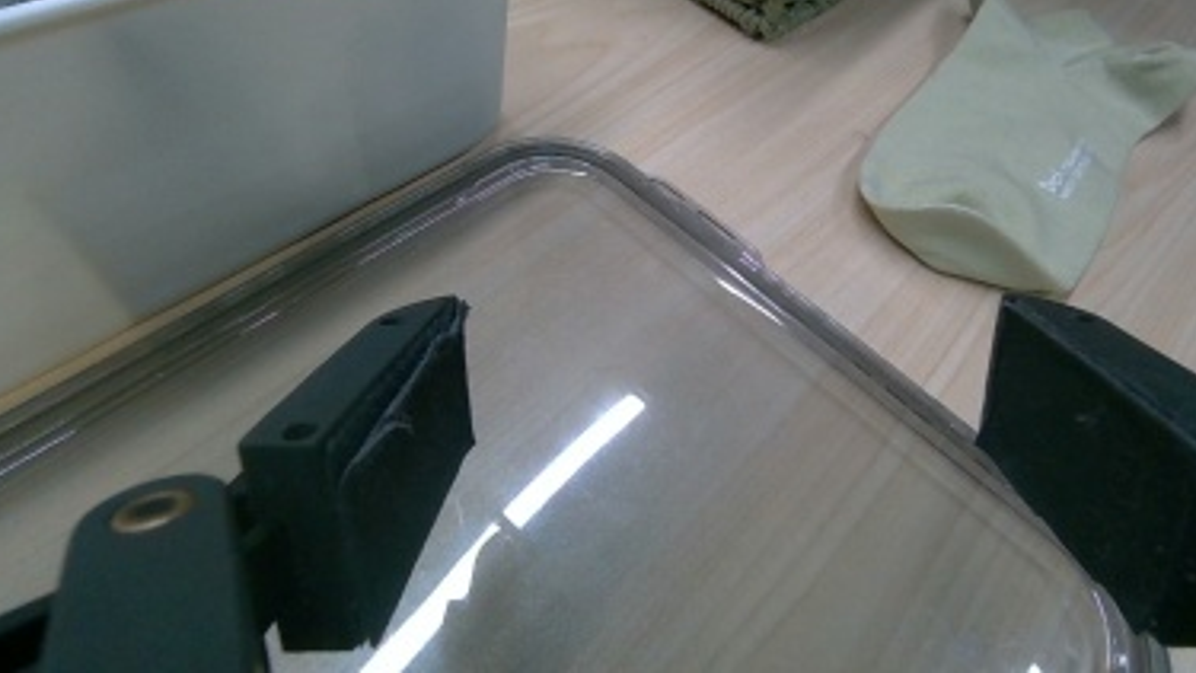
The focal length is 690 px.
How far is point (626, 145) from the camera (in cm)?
21.3
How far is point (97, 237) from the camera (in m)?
0.13
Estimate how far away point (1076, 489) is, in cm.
7.9
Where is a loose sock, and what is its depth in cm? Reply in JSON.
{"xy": [1018, 148], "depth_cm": 24.3}
